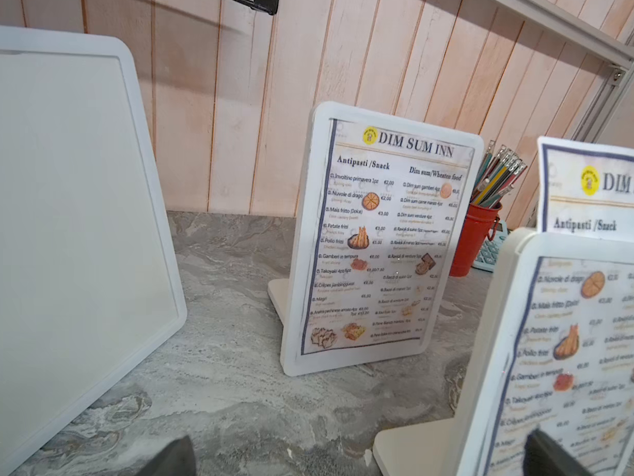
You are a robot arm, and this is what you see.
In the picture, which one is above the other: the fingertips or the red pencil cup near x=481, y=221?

the red pencil cup near x=481, y=221

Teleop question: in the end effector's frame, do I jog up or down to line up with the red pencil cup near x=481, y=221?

down

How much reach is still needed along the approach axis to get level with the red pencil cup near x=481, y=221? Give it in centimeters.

39.3 cm

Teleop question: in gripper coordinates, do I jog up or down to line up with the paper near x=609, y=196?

up

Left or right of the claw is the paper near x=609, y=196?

right

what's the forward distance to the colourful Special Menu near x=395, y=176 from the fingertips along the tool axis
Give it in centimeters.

20.3 cm

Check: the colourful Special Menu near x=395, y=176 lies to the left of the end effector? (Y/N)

N

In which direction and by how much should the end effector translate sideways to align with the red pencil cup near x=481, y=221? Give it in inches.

6.9 in right

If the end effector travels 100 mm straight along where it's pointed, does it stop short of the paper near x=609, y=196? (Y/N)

N

